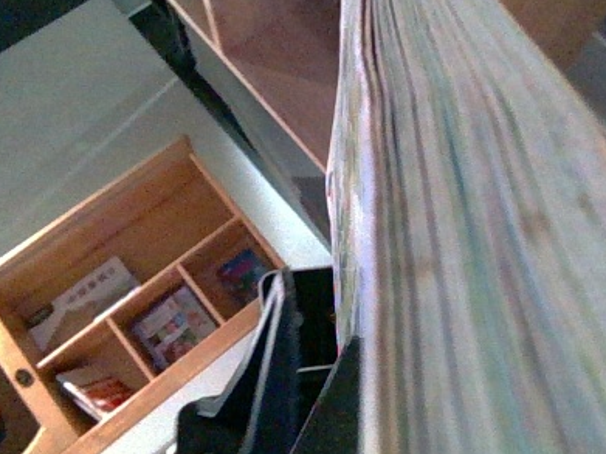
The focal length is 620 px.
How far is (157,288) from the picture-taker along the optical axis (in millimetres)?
1671

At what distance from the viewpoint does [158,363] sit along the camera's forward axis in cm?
164.3

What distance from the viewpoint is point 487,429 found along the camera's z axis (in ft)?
0.285

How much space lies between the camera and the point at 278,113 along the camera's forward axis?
31.60 inches

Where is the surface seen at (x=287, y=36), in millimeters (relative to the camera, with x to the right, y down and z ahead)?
(-20, -257, 831)

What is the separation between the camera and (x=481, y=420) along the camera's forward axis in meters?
0.088

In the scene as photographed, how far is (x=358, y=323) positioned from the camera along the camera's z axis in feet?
0.326

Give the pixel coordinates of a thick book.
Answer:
(495,231)

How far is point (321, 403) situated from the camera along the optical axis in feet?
0.266

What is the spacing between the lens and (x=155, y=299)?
66.78 inches

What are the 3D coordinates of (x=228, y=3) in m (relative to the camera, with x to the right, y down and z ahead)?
(-0.090, -0.270, 0.749)
